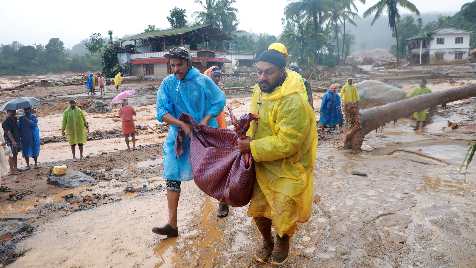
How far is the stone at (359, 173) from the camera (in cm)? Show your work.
Edges: (351, 172), (367, 174)
True span ≈ 24.9 cm
Apparent span = √((367 − 351)² + (174 − 172)²) = 16 px
Focal length ≈ 300 px
Depth = focal length × true span ÷ apparent span = 300 × 24.9 ÷ 16 = 466.9 cm
